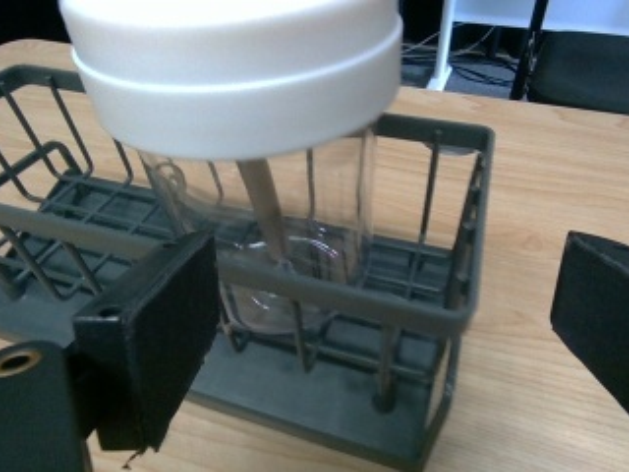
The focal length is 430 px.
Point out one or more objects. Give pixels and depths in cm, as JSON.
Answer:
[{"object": "jar", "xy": [266, 236], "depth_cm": 11.5}, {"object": "lid", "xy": [232, 63], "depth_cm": 8.2}]

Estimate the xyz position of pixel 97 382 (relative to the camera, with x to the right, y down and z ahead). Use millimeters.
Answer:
(-33, 22, 66)

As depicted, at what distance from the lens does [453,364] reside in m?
0.13

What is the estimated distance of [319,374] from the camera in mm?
178

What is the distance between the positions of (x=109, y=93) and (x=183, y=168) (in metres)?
0.02

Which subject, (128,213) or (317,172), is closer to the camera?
(317,172)

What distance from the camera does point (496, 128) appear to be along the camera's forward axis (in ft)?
1.15

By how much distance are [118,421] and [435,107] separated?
373mm

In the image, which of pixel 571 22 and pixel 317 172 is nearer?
pixel 317 172

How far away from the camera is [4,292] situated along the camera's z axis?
0.22 metres

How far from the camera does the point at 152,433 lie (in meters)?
0.07

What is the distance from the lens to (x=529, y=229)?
26.1cm

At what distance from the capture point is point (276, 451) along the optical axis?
6.97 inches

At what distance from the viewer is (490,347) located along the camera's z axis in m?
0.20

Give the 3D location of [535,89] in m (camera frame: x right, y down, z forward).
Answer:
(0.432, -0.286, 0.802)

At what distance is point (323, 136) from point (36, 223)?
99 millimetres

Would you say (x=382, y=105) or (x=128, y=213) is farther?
(x=128, y=213)

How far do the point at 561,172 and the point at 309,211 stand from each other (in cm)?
26.6
